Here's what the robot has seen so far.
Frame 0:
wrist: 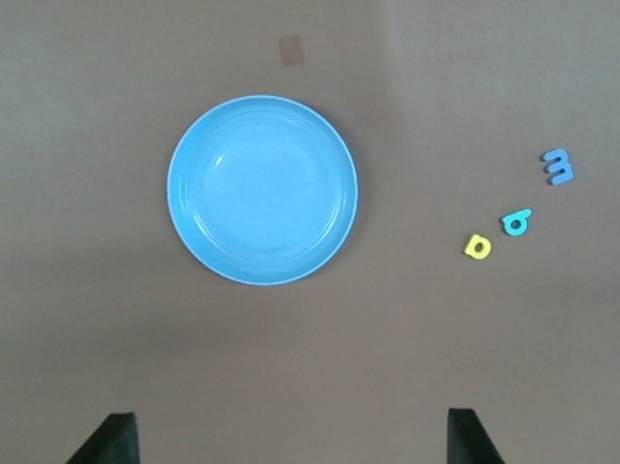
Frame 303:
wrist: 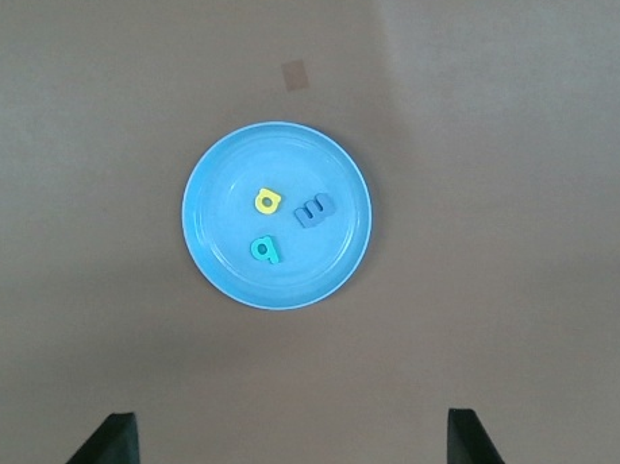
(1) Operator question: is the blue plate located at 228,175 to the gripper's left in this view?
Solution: Yes.
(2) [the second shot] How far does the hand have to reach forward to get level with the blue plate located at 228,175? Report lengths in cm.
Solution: Approximately 40.1 cm.
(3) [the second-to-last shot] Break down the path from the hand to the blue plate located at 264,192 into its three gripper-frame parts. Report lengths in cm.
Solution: 6.0 cm left; 6.0 cm up; 40.6 cm forward.
